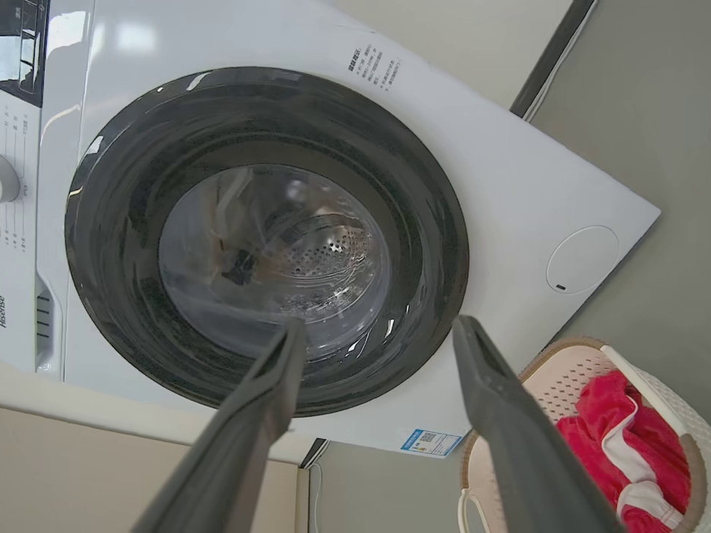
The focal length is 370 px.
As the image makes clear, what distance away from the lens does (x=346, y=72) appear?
1.099 ft

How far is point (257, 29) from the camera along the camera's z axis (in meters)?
0.318

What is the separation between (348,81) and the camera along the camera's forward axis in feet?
1.105

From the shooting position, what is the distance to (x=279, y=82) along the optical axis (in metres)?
0.329
